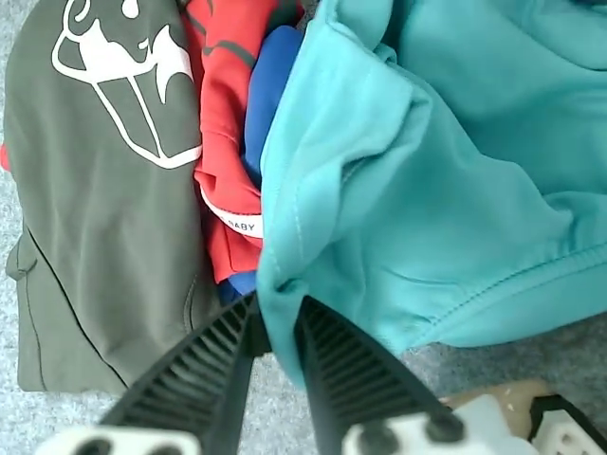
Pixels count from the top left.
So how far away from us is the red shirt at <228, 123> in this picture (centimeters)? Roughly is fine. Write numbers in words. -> seventeen centimetres
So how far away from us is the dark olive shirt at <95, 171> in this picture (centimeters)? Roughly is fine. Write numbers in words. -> twenty-three centimetres
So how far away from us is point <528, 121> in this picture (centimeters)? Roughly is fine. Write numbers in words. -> eighteen centimetres
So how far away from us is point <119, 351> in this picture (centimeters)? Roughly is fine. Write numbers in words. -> twenty-four centimetres
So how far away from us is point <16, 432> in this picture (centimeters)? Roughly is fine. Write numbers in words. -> thirty-one centimetres
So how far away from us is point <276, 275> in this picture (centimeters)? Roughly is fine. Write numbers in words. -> eleven centimetres
